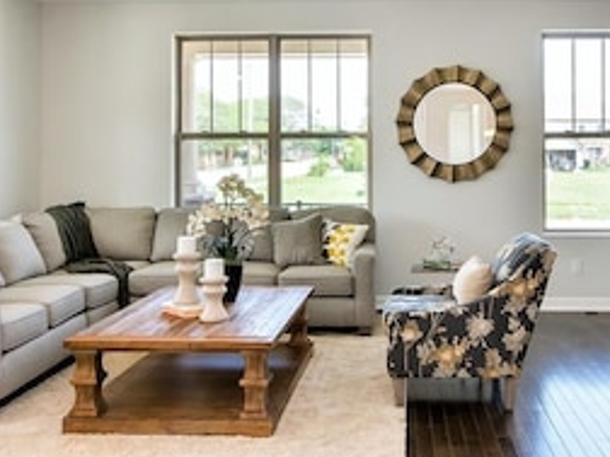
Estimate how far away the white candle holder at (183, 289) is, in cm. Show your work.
Opposite edges: (193, 250), (178, 318)
Physical size ≈ 37.9 cm
Size in the image = sqrt((193 - 178)^2 + (318 - 250)^2) = 70 px
Focal length ≈ 720 px
Distance = focal length * physical size / size in the image = 720 * 37.9 / 70 = 389.8 cm
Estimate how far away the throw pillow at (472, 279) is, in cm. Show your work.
Opposite edges: (471, 256), (471, 302)
Physical size ≈ 25.1 cm
Size in the image = 302 - 256 = 46 px
Distance = focal length * physical size / size in the image = 720 * 25.1 / 46 = 392.9 cm
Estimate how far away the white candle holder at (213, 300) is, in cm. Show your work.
Opposite edges: (213, 279), (213, 323)
Physical size ≈ 23.3 cm
Size in the image = 323 - 279 = 44 px
Distance = focal length * physical size / size in the image = 720 * 23.3 / 44 = 381.3 cm
